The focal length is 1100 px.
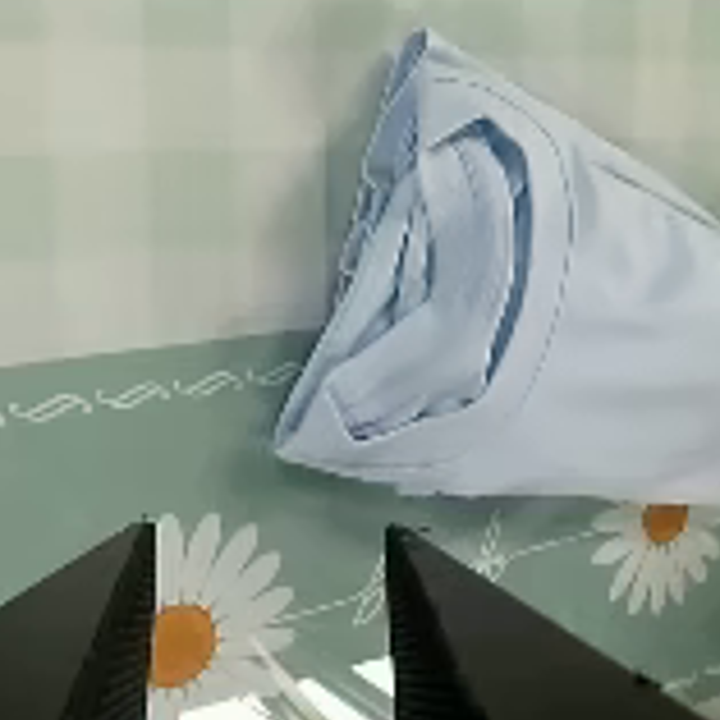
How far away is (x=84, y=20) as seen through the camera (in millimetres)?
403

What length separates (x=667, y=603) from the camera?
645 mm

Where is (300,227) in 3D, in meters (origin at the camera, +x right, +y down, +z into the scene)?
(-0.025, -0.056, 0.469)

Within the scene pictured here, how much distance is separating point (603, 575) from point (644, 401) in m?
0.135

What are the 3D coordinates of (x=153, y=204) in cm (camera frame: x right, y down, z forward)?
(-8.1, -6.1, 42.9)

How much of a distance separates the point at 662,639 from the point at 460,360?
29.4 cm

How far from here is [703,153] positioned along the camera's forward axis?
0.606 m

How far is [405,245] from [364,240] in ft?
0.104

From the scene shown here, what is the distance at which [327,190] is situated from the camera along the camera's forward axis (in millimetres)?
475

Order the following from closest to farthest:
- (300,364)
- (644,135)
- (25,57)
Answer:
(25,57) → (300,364) → (644,135)

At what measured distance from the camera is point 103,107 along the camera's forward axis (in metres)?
0.412

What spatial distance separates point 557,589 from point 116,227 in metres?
0.313

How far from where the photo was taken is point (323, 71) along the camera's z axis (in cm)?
46.5

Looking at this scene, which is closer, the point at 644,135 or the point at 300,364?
the point at 300,364

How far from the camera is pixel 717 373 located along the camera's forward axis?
541 millimetres

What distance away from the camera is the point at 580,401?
49.4cm

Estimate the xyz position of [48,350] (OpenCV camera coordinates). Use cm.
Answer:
(-11.8, -0.4, 41.2)

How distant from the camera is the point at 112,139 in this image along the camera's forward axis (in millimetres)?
416

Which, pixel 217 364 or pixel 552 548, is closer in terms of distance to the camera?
pixel 217 364

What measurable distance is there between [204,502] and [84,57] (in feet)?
0.604

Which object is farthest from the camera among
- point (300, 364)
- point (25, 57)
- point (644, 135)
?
point (644, 135)

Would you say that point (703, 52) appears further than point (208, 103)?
Yes

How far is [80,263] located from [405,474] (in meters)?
0.159
